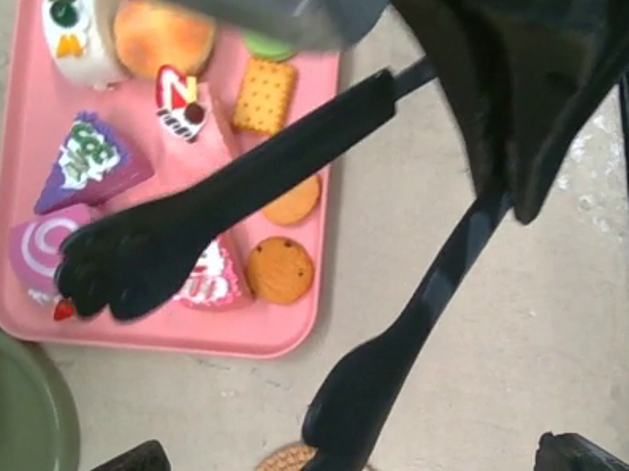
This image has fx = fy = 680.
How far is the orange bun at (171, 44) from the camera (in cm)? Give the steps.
Physical size ≈ 6.0 cm
Opposite edges: (113, 30), (209, 54)
Size in pixels = sqrt((209 - 113)^2 + (54 - 30)^2) = 99 px
Distance from the camera = focal length * physical size / size in pixels = 680 * 6.0 / 99 = 41.2 cm
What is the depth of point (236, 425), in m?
0.434
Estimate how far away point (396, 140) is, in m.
0.436
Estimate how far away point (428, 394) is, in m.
0.425
